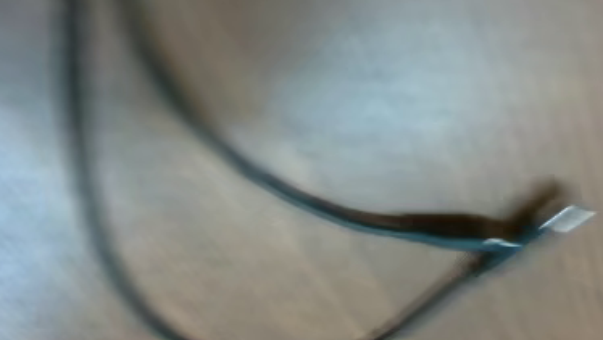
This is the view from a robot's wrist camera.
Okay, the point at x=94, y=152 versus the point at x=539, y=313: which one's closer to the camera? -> The point at x=94, y=152.
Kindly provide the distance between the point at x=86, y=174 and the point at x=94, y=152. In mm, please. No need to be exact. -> 8 millimeters.
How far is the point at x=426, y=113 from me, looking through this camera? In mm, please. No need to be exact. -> 164 millimeters.
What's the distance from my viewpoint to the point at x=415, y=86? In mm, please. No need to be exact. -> 160 millimeters.
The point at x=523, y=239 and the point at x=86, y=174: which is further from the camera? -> The point at x=523, y=239.
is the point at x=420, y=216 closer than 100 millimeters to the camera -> No.
